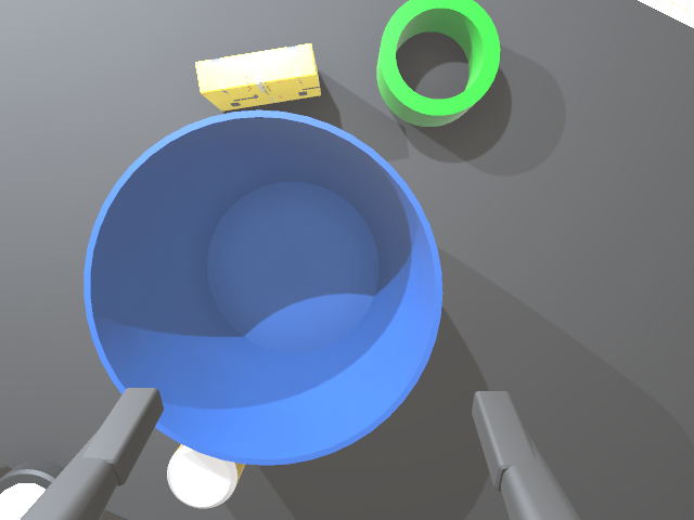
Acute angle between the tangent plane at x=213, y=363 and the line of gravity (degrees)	13
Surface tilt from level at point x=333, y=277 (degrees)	0
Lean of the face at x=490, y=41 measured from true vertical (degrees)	90
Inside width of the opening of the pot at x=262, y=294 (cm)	22.8
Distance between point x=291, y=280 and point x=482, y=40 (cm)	27.8
